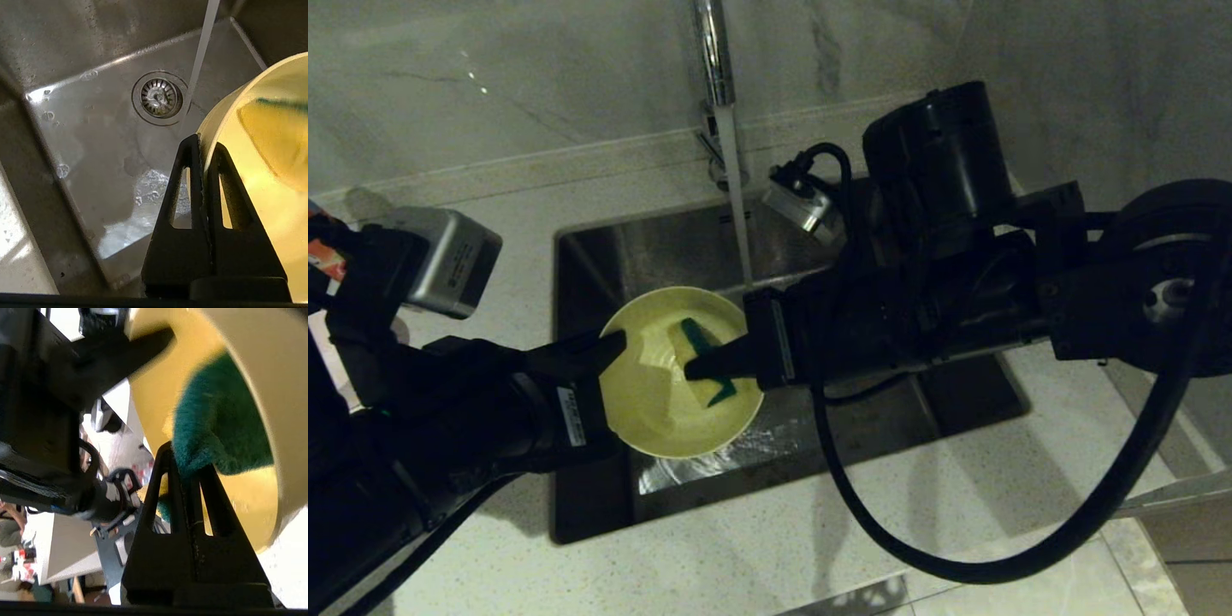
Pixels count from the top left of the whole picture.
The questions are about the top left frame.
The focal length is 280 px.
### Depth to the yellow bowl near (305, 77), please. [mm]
139 millimetres

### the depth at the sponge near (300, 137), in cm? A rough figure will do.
16 centimetres

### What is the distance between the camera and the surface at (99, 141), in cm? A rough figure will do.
53 centimetres

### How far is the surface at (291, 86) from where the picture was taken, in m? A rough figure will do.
0.15 metres

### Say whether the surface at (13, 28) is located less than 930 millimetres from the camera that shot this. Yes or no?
yes

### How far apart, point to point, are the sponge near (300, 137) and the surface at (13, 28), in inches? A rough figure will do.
16 inches

